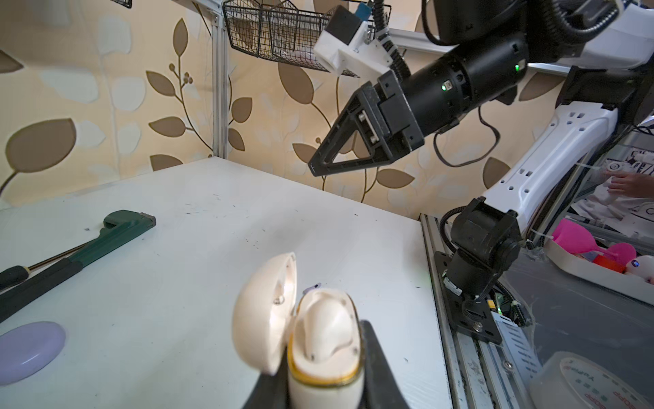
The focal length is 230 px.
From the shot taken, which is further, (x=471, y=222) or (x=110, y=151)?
(x=110, y=151)

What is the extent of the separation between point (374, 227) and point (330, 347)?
0.517 metres

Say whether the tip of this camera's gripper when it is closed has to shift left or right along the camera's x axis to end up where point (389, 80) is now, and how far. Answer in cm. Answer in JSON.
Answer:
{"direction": "right", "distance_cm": 5.2}

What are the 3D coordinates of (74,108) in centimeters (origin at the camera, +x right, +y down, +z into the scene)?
(-49.1, -17.4, 44.3)

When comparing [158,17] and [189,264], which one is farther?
[158,17]

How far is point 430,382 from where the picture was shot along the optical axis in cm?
26.4

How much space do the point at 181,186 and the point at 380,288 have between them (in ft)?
1.660

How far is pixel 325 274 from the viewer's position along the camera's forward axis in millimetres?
383

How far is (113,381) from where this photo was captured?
0.208 m

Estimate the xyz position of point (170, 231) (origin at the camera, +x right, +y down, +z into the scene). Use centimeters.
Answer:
(-27.6, 4.6, 40.3)

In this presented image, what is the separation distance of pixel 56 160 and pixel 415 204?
2.765ft

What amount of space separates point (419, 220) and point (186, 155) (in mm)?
752

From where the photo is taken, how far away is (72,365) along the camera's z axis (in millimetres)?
213

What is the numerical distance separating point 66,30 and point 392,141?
611 millimetres

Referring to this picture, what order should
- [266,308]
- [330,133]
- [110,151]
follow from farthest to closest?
[110,151] > [330,133] > [266,308]

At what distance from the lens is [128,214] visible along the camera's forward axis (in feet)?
1.264

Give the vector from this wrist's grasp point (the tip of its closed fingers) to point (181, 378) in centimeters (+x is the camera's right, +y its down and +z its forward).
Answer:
(-14.0, 10.7, 12.6)

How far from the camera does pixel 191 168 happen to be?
66.4 centimetres

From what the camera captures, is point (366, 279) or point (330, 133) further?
point (366, 279)

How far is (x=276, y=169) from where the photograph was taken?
0.815 m

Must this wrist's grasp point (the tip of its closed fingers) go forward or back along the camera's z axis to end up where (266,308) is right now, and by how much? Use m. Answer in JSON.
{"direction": "back", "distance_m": 0.025}

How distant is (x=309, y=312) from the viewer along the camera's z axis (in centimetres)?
7.0

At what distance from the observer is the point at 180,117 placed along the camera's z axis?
0.661m

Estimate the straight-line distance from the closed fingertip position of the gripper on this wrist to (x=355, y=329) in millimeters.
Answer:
31

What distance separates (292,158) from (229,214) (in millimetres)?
351

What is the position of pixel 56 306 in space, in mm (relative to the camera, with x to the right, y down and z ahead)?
(-302, 108, 255)

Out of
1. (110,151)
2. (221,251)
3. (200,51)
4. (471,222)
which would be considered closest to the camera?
(471,222)
